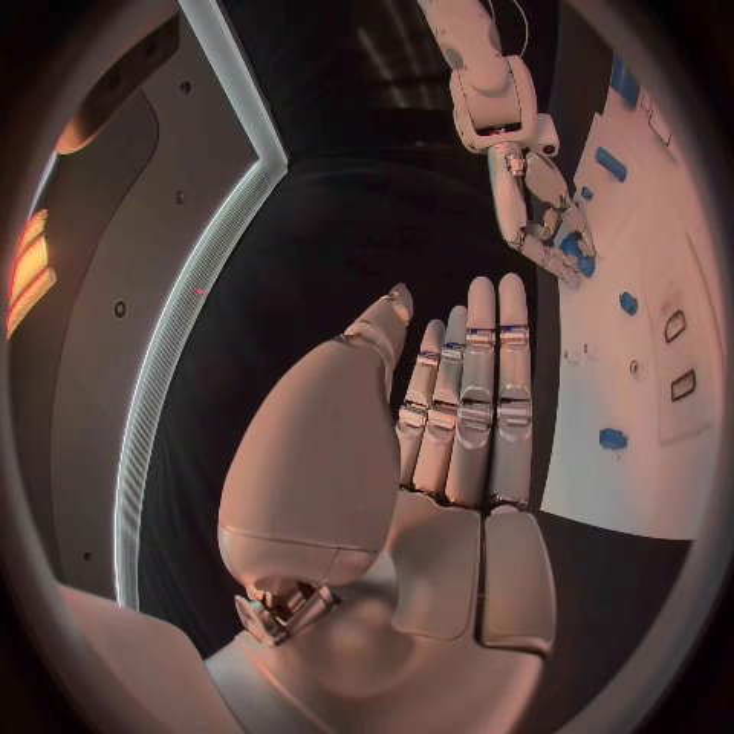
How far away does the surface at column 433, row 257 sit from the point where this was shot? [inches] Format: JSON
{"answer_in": 28.2}

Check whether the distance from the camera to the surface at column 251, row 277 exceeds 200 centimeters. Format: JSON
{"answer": false}

